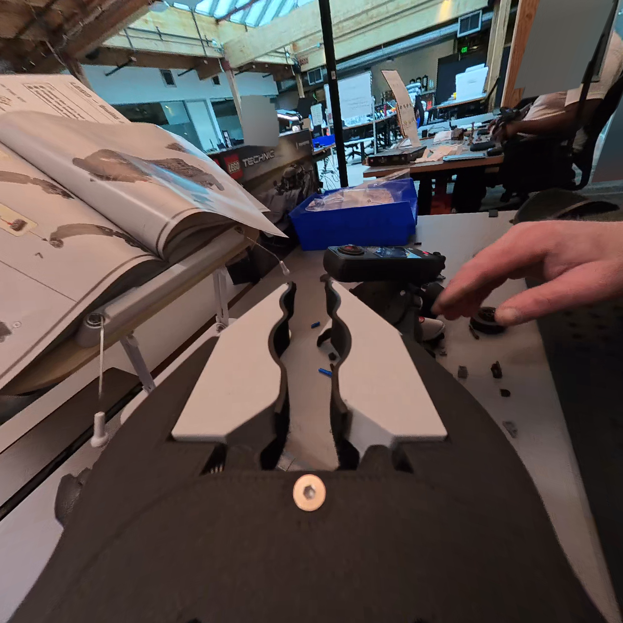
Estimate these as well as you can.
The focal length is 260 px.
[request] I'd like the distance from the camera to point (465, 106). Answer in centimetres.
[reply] 481 centimetres
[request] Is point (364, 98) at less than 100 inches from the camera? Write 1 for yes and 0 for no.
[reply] 0
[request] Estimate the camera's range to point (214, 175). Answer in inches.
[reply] 16 inches
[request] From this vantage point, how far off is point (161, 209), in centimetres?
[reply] 23 centimetres
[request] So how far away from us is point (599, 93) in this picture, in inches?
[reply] 50 inches
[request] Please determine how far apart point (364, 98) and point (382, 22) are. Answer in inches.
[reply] 68 inches
